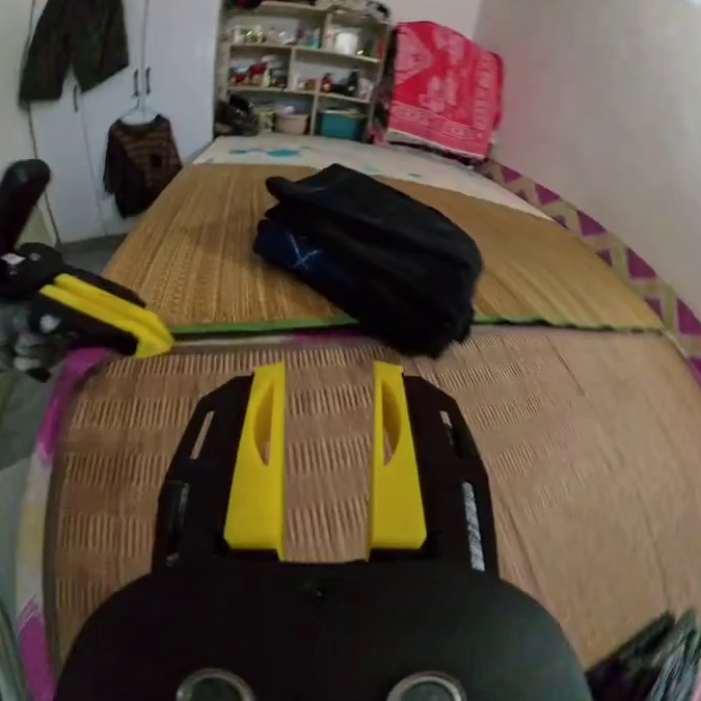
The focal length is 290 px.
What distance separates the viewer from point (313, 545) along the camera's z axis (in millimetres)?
235

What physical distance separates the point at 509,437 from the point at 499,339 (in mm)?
211

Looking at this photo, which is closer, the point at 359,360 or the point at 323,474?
the point at 323,474

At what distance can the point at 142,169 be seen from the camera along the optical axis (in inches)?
61.95

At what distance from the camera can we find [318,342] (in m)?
0.41

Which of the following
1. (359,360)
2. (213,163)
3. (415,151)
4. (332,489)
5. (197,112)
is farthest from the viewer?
(415,151)

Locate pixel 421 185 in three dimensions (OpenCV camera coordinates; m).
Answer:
(0.346, -0.790, 1.281)

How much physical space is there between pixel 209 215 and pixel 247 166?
587 mm

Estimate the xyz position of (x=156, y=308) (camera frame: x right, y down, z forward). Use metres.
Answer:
(-0.296, -0.067, 0.391)

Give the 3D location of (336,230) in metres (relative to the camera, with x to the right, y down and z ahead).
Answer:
(-0.021, -0.197, 0.463)

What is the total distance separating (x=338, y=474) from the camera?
29.0 cm

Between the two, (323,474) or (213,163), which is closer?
(323,474)

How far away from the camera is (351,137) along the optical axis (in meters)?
2.26

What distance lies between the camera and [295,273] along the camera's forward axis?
50.8cm

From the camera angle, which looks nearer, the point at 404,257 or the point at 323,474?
the point at 323,474

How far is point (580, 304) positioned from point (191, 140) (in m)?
2.38

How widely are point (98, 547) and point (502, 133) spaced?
3.15 meters

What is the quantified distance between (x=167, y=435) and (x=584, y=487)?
21.99 inches

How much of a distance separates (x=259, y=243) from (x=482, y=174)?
2.65 m

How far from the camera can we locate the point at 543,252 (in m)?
1.00

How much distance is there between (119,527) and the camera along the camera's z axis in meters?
0.19

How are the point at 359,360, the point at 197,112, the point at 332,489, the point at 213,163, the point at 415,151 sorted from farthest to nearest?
the point at 415,151, the point at 197,112, the point at 213,163, the point at 359,360, the point at 332,489

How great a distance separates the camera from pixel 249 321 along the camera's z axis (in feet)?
1.35
